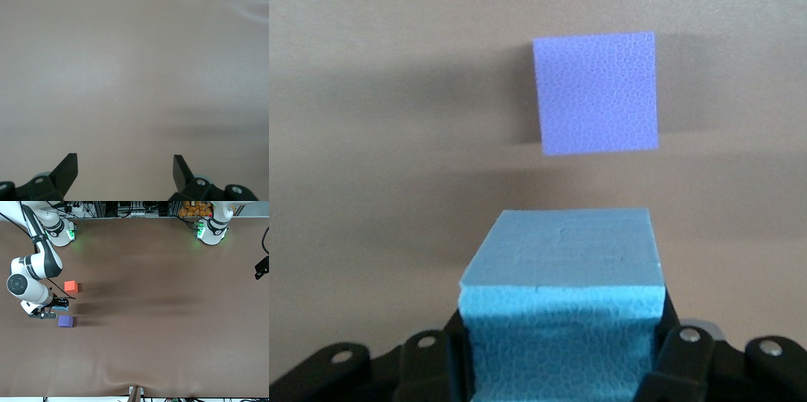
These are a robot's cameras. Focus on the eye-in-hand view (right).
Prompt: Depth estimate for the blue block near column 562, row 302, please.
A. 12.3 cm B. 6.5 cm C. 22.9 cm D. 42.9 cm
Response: A. 12.3 cm

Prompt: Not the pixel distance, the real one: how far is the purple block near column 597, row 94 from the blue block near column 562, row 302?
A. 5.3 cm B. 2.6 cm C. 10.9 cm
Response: C. 10.9 cm

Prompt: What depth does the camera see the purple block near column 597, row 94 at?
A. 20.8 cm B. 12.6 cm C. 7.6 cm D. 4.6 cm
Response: A. 20.8 cm

